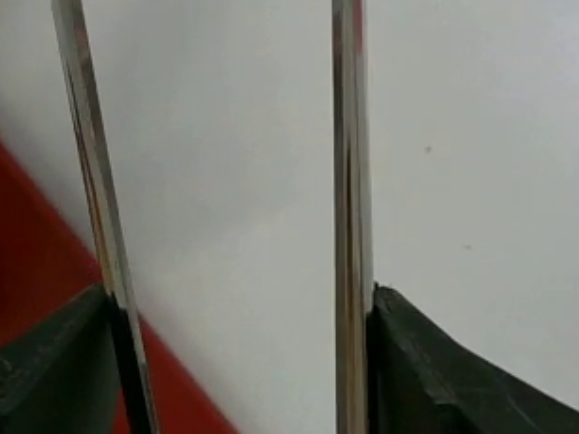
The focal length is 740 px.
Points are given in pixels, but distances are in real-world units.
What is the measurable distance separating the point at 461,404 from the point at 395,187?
0.22 metres

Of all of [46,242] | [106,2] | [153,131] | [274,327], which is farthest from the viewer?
[274,327]

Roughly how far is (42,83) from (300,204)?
0.374ft

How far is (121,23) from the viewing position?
274 mm

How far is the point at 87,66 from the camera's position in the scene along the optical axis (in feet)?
0.93

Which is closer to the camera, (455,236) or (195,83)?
(195,83)

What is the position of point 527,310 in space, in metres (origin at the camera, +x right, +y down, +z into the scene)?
(0.107, 0.042, 0.335)

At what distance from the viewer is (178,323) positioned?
1.118 ft

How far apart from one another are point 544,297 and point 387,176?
9.4 cm

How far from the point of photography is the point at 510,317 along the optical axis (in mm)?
337

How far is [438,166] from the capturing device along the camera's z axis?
301 mm

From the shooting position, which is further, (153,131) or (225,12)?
(153,131)

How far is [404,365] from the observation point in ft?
0.35

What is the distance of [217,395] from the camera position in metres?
0.36

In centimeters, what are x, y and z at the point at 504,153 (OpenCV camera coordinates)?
(8.6, -2.6, 29.8)

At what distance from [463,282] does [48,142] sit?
18.7cm

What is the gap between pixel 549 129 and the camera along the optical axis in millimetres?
293

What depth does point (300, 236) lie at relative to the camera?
318 millimetres

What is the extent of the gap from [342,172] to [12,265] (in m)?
0.15

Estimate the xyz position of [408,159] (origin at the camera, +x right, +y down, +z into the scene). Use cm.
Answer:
(4.8, -2.3, 30.0)

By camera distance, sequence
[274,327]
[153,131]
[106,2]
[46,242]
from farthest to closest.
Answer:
[274,327] → [46,242] → [153,131] → [106,2]

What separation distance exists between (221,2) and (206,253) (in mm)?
109

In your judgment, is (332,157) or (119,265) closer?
(332,157)
